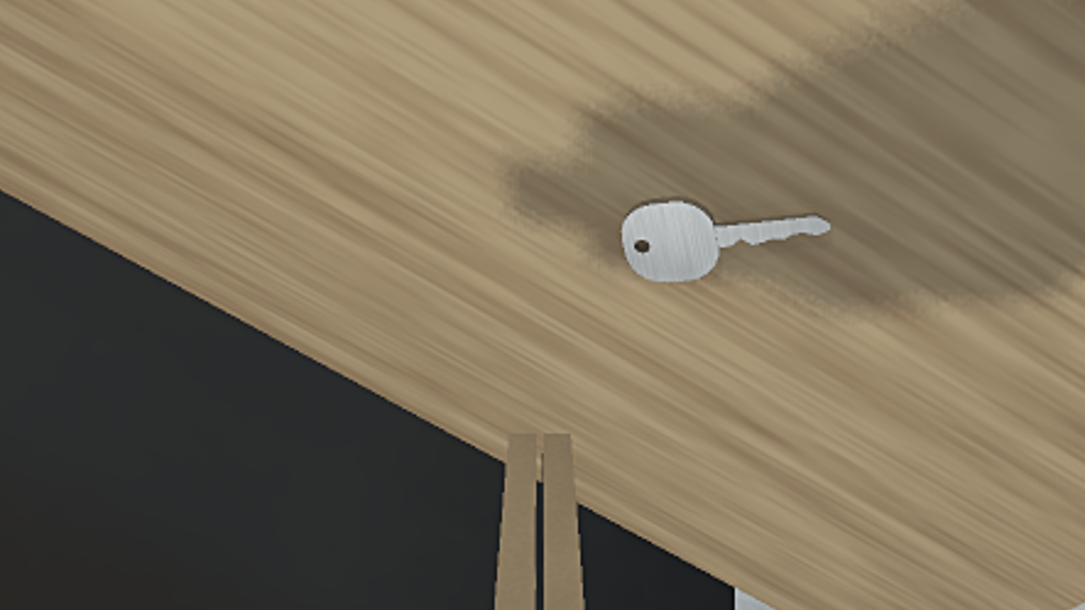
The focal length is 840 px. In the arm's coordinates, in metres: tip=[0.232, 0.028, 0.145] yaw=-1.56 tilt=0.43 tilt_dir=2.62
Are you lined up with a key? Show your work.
Key: at (696, 236)
Where the gripper would land: (624, 185)
Offset right in the image ≈ 0.019 m
Offset up in the image ≈ -0.010 m
Image right, in the arm's axes = (cos(yaw), sin(yaw)) = (cos(-1.56), sin(-1.56)) = (0.011, -1.000)
Image up, in the arm's axes = (-sin(yaw), cos(yaw)) = (1.000, 0.011)
Move = offset right * image right + offset up * image up = 0.019 * (0.011, -1.000) + (-0.010) * (1.000, 0.011) = (-0.010, -0.019) m
Goal = tip + move = (0.232, 0.028) + (-0.010, -0.019) = (0.222, 0.009) m
Distance to move = sqrt((-0.010)^2 + (-0.019)^2) = 0.021 m
Lined up (within 0.02 m)? 0.021 >= 0.02, so no
